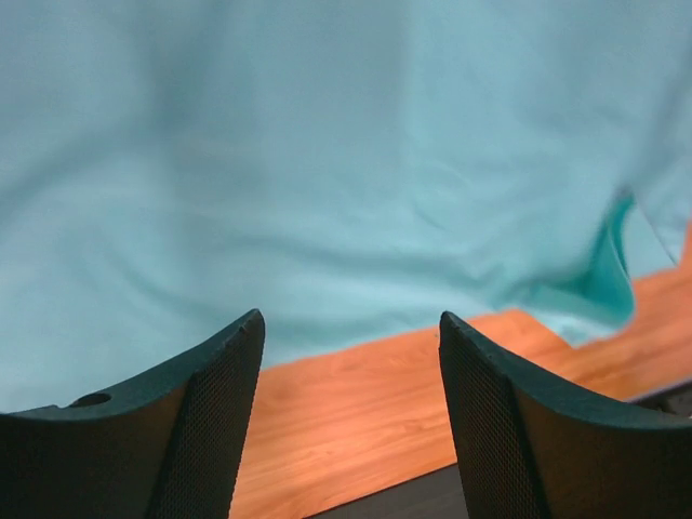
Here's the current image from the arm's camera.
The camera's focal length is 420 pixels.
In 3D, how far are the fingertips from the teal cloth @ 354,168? 12.1 centimeters.
